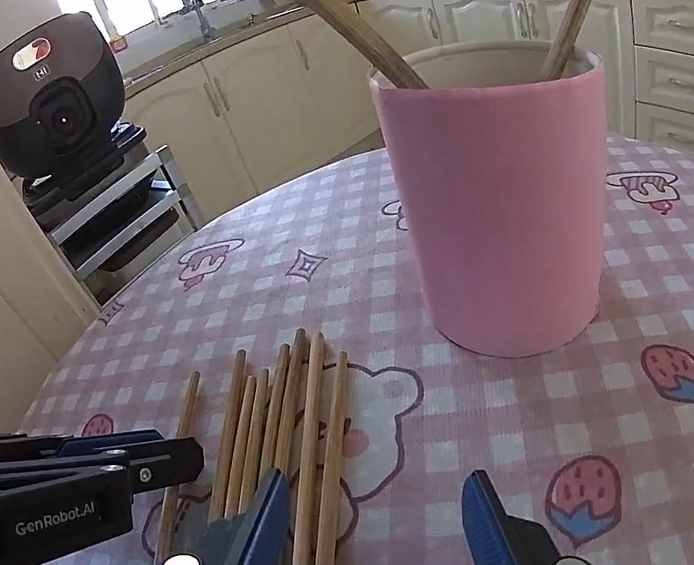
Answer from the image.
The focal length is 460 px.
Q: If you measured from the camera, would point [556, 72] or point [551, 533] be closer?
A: Point [551, 533].
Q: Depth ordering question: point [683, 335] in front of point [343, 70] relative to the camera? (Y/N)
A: Y.
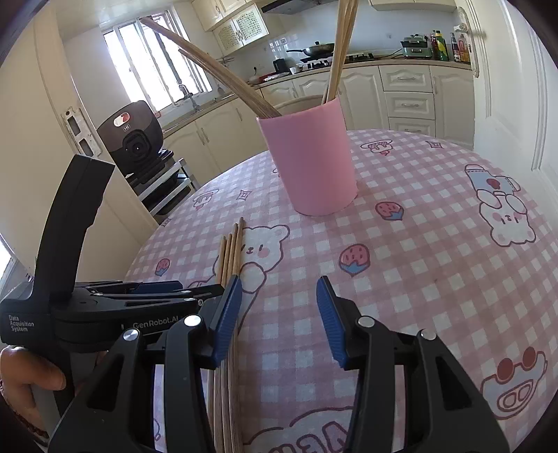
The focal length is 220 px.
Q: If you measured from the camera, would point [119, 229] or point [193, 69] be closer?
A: Point [119, 229].
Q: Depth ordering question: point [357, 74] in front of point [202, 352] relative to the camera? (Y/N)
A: N.
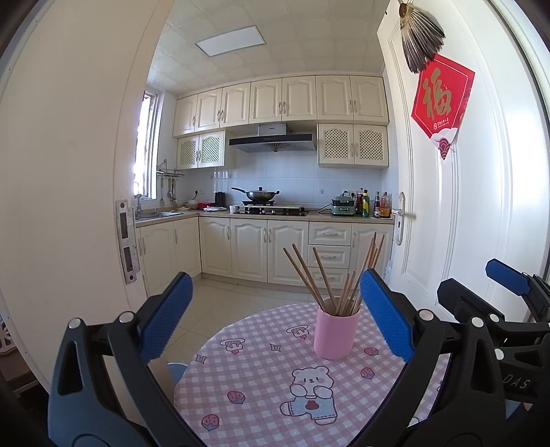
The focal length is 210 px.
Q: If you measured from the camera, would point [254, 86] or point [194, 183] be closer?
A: Point [254, 86].
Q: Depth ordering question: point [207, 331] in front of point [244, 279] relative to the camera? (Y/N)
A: Y.
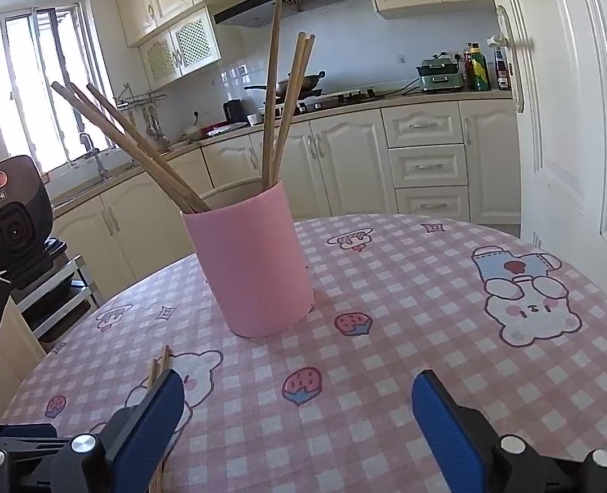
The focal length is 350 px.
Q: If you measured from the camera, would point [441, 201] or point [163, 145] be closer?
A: Point [441, 201].
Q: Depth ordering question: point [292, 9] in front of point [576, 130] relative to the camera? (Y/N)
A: N.
